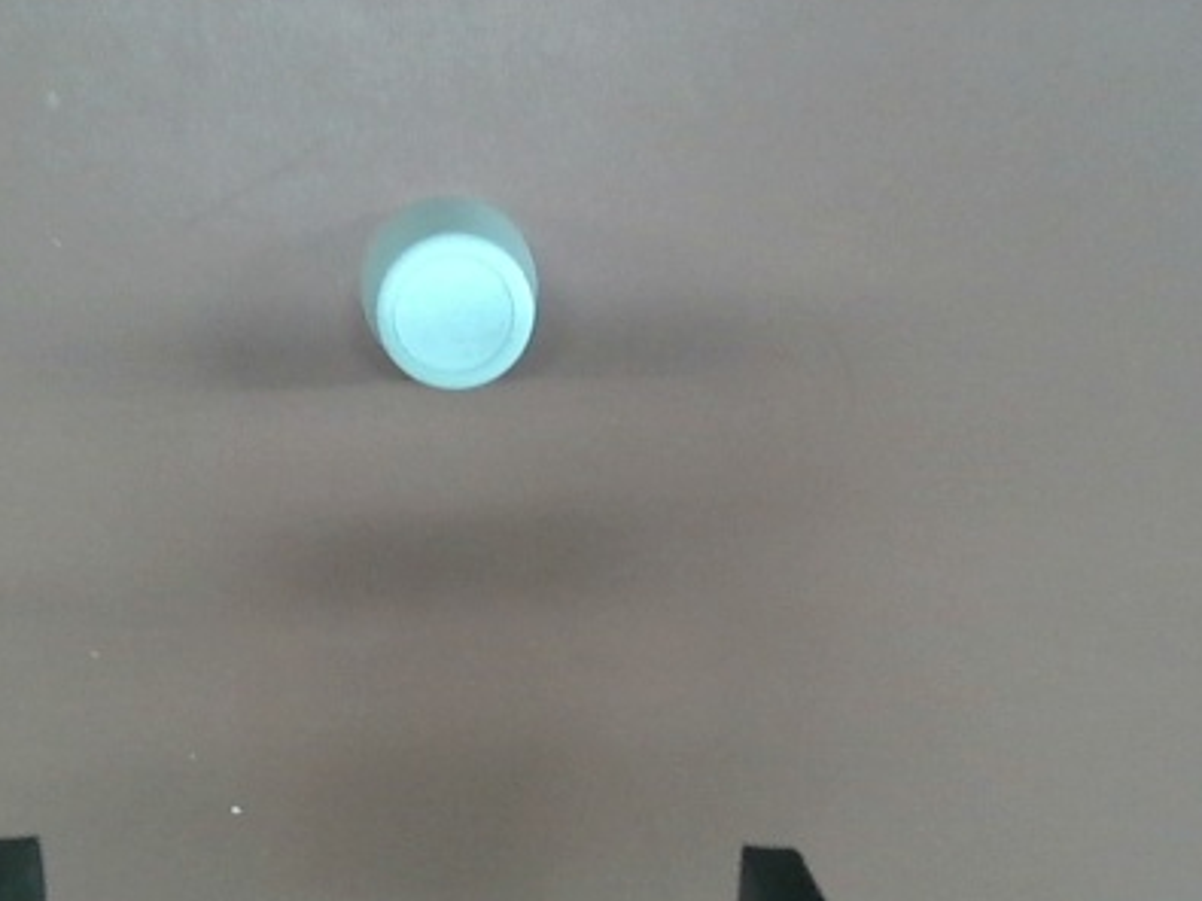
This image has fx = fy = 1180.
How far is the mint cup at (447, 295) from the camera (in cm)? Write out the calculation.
Actual size ≈ 6.4 cm
Opposite edges: (360, 295), (537, 295)
Apparent size = 537 − 360 = 177 px
Depth = focal length × actual size ÷ apparent size = 1180 × 6.4 ÷ 177 = 42.7 cm
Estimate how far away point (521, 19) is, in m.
0.474
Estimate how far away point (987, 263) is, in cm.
50.9
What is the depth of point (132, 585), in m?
0.522
